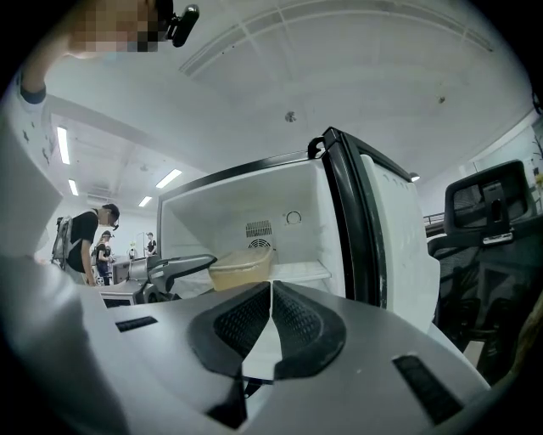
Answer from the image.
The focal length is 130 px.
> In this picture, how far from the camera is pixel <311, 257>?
I'd say 35.7 cm.
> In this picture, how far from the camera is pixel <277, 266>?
I'd say 34.4 cm.
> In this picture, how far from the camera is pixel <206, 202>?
I'd say 28.2 cm.
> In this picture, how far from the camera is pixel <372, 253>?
I'd say 12.2 cm.
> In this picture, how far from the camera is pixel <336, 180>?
I'd say 15.9 cm.
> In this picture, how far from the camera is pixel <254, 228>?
I'd say 41.2 cm.
